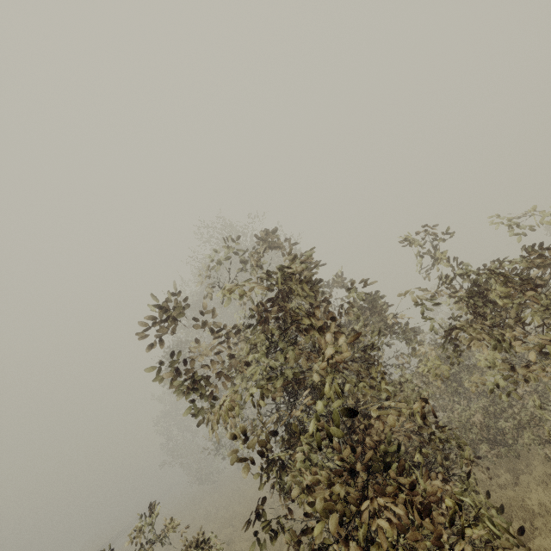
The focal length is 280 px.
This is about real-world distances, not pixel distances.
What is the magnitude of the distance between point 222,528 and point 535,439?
16558mm

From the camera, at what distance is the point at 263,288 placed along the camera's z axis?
331 centimetres

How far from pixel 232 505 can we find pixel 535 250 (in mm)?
24943

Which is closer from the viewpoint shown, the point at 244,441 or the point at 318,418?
the point at 318,418

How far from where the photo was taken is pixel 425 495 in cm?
333

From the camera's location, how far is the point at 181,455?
30.0 m

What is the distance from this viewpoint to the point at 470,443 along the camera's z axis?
839 cm

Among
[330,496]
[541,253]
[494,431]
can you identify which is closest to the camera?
[330,496]

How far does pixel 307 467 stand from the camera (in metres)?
3.88

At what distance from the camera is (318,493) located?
111 inches

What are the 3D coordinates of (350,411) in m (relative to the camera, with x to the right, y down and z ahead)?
(0.61, 1.10, 2.23)

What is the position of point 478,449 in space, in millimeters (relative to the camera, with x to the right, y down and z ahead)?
(6618, 5690, 8992)

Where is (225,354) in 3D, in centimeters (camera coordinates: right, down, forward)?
(-344, 538, 1881)

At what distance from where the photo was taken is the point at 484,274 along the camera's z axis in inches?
153

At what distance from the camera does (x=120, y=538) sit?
29.8m

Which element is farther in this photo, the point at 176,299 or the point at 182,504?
the point at 182,504

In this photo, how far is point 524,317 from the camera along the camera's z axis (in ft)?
12.8

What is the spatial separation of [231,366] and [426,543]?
3.27 m

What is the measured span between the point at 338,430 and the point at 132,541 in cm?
464

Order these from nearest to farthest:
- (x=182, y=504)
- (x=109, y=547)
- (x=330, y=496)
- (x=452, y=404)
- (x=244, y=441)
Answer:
(x=244, y=441) < (x=330, y=496) < (x=109, y=547) < (x=452, y=404) < (x=182, y=504)

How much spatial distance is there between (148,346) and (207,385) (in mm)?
964
